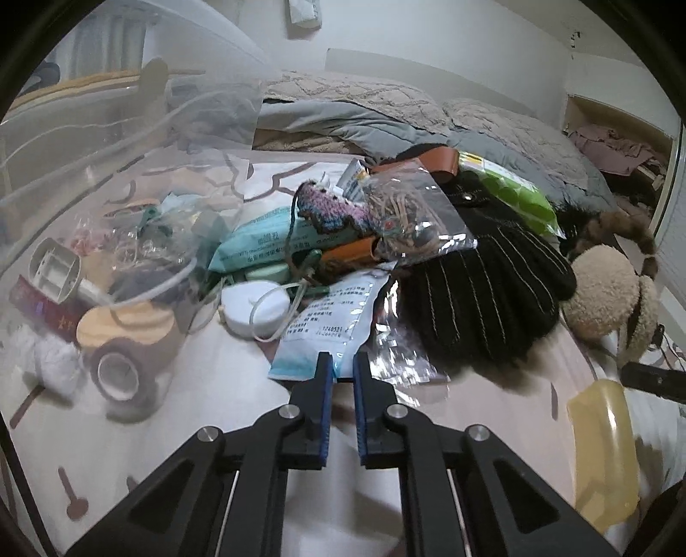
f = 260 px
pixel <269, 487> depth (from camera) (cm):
4.8
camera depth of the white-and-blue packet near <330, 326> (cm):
14.8
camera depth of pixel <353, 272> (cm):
19.3
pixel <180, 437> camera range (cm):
11.1
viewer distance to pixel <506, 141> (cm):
67.6
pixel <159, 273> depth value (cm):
16.4
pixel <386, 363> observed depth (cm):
16.0
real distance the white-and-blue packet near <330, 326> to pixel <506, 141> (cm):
96.9
